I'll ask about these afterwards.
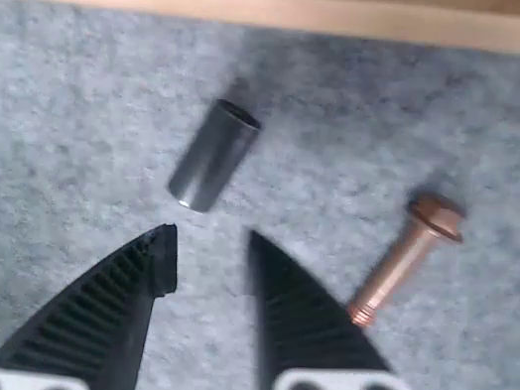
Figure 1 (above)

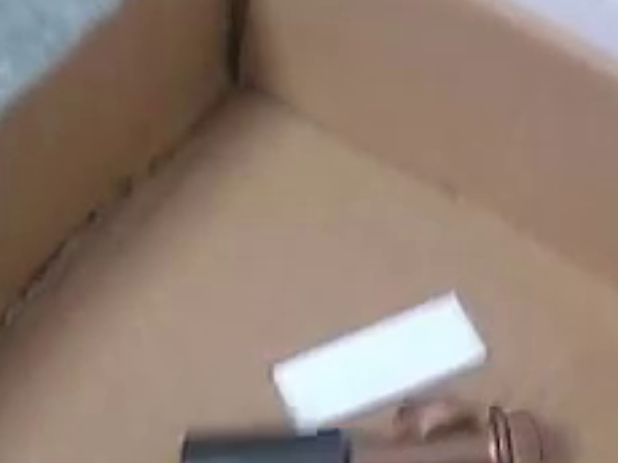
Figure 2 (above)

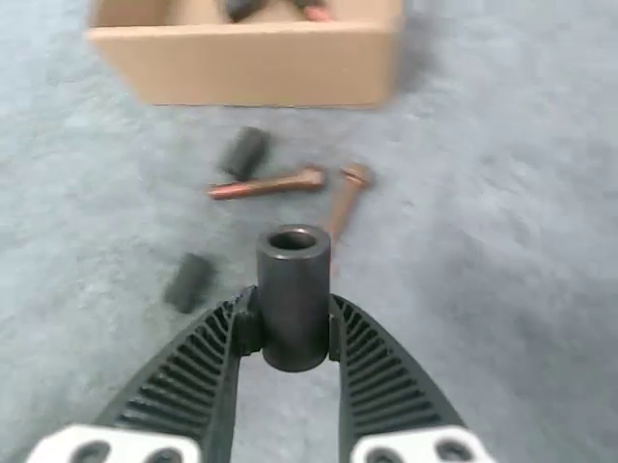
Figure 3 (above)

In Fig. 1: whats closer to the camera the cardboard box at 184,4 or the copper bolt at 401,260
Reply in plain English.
The nearer one is the cardboard box.
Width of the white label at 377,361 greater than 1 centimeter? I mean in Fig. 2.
yes
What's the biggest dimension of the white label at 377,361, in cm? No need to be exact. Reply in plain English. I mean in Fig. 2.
Roughly 5 centimeters.
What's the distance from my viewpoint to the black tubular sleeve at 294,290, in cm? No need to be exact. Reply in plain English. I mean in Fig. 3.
11 centimeters or so.
